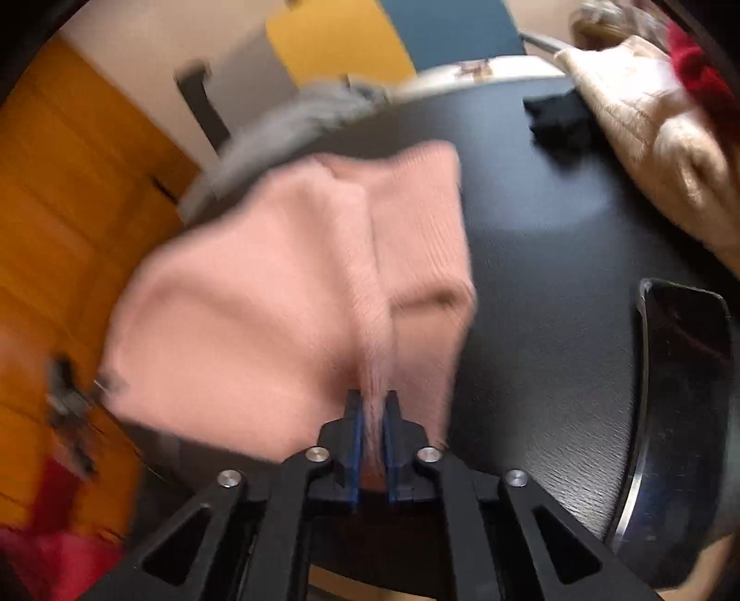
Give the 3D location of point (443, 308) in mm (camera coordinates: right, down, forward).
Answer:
(36, -7, 132)

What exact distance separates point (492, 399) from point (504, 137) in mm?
235

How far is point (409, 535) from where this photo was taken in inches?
4.37

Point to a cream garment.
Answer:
(648, 134)

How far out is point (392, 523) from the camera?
117 millimetres

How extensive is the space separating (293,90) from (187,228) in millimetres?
642

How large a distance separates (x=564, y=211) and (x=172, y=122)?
1.752 m

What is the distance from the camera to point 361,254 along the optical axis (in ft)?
0.466

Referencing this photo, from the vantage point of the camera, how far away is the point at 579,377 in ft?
0.354

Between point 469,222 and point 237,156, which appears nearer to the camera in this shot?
point 469,222

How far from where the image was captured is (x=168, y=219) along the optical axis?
3.562 feet

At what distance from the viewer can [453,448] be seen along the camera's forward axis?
4.85 inches

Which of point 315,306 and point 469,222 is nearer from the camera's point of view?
point 315,306

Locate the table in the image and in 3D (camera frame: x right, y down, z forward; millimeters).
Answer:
(555, 287), at (104, -20, 132)

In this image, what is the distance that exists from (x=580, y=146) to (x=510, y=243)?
0.471ft

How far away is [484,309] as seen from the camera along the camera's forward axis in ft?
0.484

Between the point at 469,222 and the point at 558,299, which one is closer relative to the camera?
the point at 558,299

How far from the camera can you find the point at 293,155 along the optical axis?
394 mm

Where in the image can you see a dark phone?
(685, 370)

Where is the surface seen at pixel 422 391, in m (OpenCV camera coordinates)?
(0.024, 0.029, 0.120)
